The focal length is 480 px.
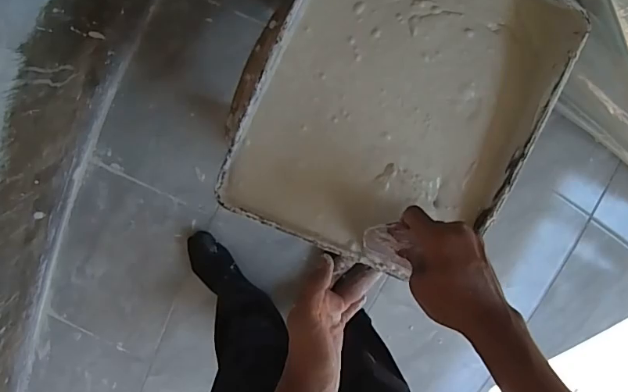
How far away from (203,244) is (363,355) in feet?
1.307

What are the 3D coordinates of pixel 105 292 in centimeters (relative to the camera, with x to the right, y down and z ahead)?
(-48.8, 21.6, 103.1)

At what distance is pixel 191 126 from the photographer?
96.3 centimetres

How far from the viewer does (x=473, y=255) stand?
0.385m

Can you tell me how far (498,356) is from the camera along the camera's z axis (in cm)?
35.7

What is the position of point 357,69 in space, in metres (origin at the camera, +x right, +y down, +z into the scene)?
(0.043, -0.128, 0.469)

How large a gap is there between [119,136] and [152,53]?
18.6 cm

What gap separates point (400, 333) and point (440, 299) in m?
0.751

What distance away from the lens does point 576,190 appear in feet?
3.460

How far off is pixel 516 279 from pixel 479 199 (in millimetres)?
761

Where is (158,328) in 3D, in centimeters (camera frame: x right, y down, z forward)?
(-36.5, 30.3, 105.2)

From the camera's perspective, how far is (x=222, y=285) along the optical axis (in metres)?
0.965

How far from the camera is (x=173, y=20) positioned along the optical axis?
914 millimetres

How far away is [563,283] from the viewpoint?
1111mm

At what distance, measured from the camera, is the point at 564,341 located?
3.733 ft

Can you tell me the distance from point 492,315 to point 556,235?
2.803ft

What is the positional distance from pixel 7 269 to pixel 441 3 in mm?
803

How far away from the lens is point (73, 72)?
0.689m
